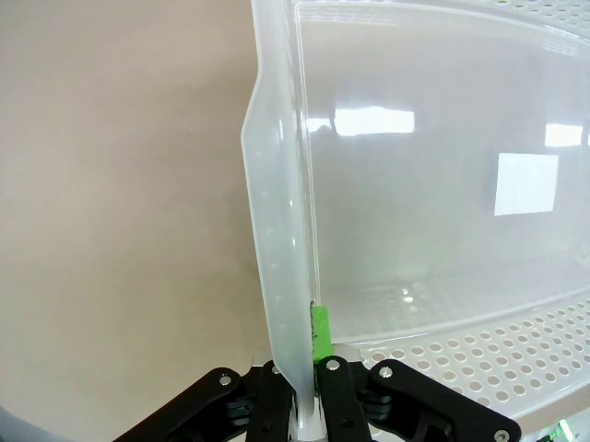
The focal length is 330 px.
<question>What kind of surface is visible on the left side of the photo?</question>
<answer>A plain beige surface</answer>
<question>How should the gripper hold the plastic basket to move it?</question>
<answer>Grip it firmly by the rim and keep it level while lifting it slowly.</answer>
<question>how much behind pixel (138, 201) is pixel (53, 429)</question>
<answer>Around 95 millimetres.</answer>
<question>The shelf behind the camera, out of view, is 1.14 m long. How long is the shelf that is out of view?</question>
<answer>1.14 m</answer>
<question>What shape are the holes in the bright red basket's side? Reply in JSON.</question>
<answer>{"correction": "The basket is not red; it is translucent white.", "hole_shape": "round or oval"}</answer>
